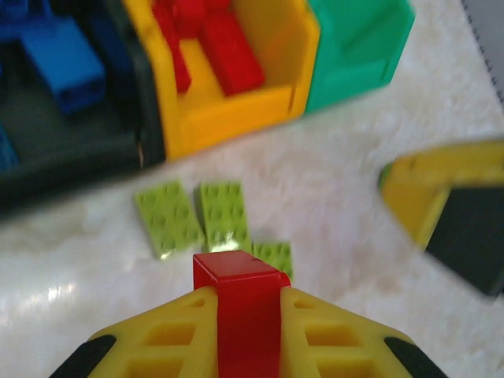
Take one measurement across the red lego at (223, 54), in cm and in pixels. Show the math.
Physical size ≈ 3.5 cm
Opposite edges: (210, 61), (247, 43)
Size in the image = √((247 - 210)² + (61 - 43)²) = 41 px
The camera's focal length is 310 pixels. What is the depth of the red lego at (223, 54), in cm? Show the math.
Distance from the camera = focal length · physical size / size in the image = 310 · 3.5 / 41 = 26.5 cm
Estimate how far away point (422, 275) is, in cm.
31.5
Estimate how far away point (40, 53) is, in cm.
17.5
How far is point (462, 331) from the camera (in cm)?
32.2
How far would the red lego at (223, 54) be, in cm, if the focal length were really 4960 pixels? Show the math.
Distance from the camera = focal length · physical size / size in the image = 4960 · 3.5 / 41 = 423.4 cm
